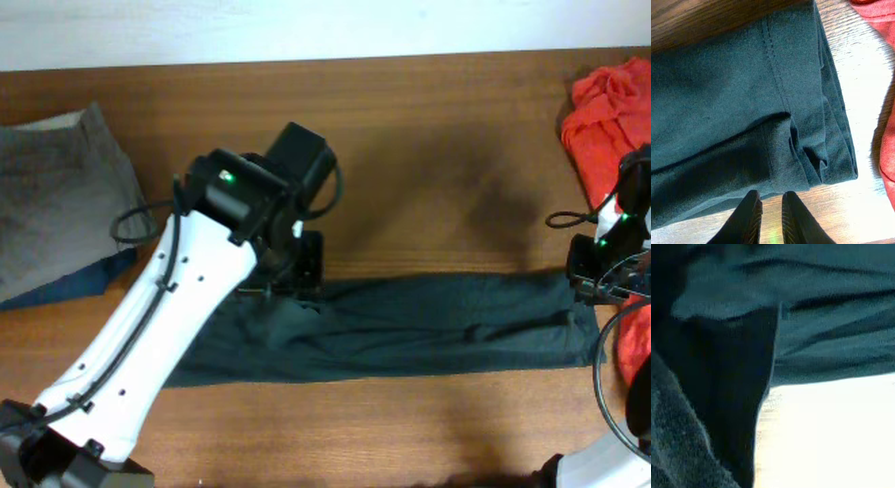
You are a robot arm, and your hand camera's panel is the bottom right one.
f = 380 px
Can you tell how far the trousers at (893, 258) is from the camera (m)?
0.297 metres
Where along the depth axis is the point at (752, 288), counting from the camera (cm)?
27.6 centimetres
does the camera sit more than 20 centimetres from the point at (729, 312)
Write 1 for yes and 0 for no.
1
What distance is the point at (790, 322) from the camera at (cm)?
29.2 centimetres
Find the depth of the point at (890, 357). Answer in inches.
13.2 inches
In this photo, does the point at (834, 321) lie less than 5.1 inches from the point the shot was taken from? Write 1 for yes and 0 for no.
0
